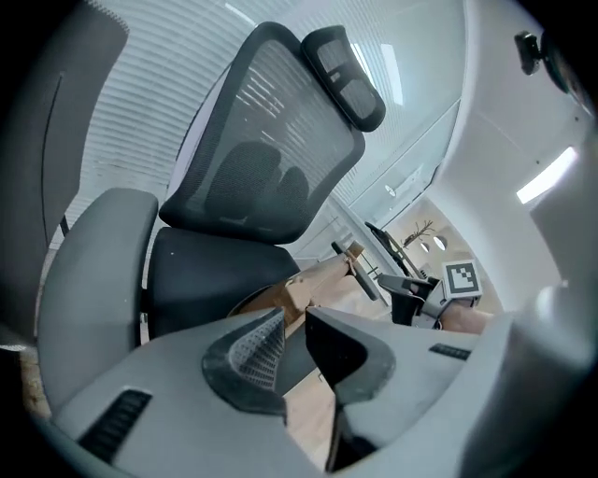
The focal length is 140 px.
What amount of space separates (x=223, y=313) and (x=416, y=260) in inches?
162.85

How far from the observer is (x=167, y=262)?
244 millimetres

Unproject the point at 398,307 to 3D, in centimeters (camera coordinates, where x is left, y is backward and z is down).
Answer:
(-19.8, -22.6, 13.6)

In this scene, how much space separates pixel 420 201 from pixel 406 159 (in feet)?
7.289

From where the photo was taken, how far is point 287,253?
0.587m

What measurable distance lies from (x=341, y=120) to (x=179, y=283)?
2.068 feet

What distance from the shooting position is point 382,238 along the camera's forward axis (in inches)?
36.03

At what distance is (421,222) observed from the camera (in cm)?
236.1

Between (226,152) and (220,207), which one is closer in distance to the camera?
(226,152)

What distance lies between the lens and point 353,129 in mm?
405

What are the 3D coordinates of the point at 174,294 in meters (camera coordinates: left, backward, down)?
(0.246, -0.218, 0.112)

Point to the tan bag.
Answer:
(322,278)

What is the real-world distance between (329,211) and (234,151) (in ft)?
2.013

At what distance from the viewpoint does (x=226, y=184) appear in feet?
0.998

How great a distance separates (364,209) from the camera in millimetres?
1329

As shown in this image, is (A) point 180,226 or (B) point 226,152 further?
(A) point 180,226

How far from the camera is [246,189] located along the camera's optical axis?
0.344 meters

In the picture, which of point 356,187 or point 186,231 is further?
point 356,187
